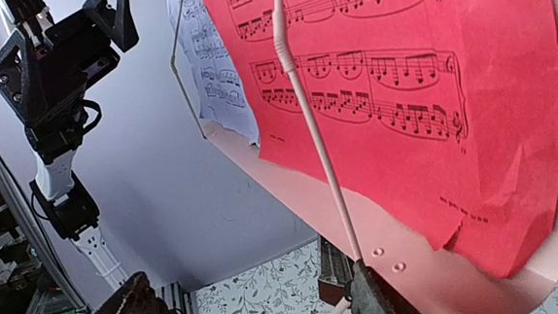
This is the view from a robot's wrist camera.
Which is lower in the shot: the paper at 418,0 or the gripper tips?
The gripper tips.
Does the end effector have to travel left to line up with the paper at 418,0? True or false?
False.
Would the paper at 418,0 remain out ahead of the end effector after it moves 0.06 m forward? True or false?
False.
